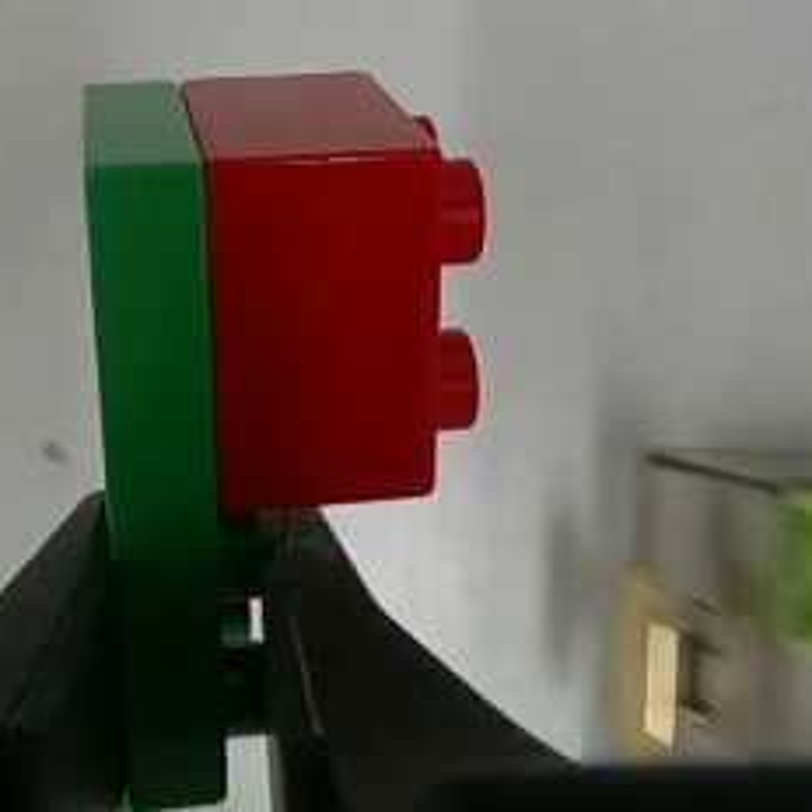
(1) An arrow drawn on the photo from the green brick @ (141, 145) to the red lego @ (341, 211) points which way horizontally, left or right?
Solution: right
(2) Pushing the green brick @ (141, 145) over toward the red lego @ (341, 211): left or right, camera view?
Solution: right
